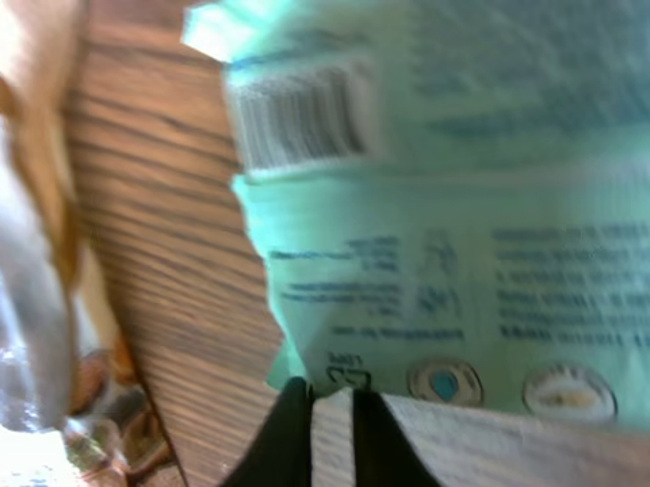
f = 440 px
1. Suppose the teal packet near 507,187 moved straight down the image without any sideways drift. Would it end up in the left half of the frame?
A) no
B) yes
A
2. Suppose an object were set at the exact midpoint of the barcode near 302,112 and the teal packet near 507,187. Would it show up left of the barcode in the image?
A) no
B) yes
A
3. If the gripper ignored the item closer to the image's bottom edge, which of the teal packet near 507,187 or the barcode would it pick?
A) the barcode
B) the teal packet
A
